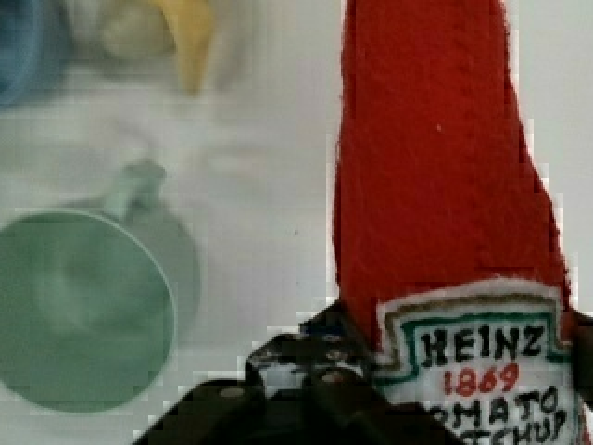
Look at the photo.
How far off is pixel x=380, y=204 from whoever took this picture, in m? ~0.131 m
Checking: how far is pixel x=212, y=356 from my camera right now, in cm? ~37.9 cm
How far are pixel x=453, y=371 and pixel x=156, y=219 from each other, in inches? ~11.5 in
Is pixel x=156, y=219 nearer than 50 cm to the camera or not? Yep
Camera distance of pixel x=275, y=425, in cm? ~10.4 cm
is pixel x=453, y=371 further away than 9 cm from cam Yep
